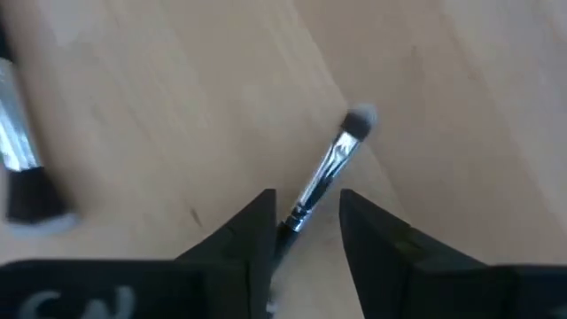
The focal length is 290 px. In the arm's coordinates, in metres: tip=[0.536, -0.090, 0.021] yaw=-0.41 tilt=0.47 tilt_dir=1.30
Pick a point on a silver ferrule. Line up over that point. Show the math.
Silver ferrule: pixel (345, 144)
Going straight down, the gripper lands at: (309, 208)
Offset right in the picture ≈ 0.014 m
Offset up in the picture ≈ 0.023 m
Picture right, in the arm's axes = (cos(yaw), sin(yaw)) = (cos(-0.41), sin(-0.41)) = (0.917, -0.399)
Picture up, in the arm's axes = (-sin(yaw), cos(yaw)) = (0.399, 0.917)
Move = offset right × picture right + offset up × picture up = 0.014 × (0.917, -0.399) + 0.023 × (0.399, 0.917) = (0.022, 0.016) m
Goal = tip + move = (0.536, -0.090) + (0.022, 0.016) = (0.558, -0.074) m
Length of the move = √(0.022² + 0.016²) = 0.027 m
Lined up already (within 0.02 m)? 0.027 ≥ 0.02, so no
